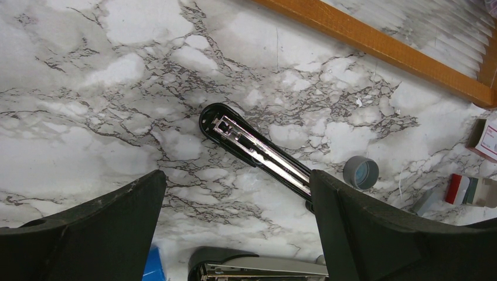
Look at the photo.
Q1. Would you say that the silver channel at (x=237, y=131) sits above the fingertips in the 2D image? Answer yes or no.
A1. yes

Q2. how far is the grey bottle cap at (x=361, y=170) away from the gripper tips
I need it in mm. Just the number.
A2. 168

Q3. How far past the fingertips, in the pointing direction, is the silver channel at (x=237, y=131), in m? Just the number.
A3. 0.05

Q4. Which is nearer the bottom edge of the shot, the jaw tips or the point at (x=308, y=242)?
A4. the point at (x=308, y=242)

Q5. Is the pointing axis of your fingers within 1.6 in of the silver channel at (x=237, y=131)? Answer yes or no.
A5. yes

